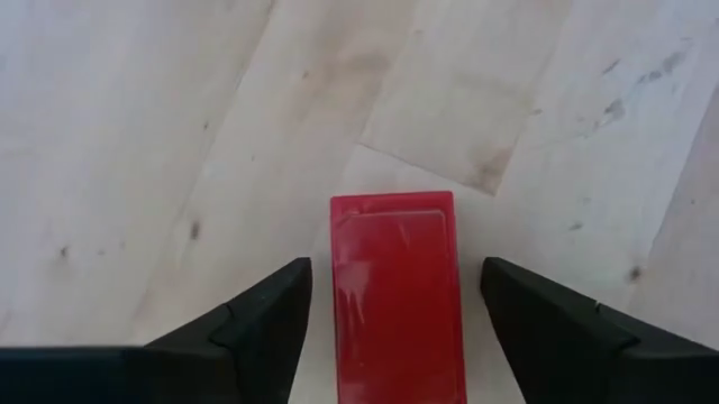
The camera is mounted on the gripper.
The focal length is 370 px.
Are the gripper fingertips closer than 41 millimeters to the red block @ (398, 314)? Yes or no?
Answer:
yes
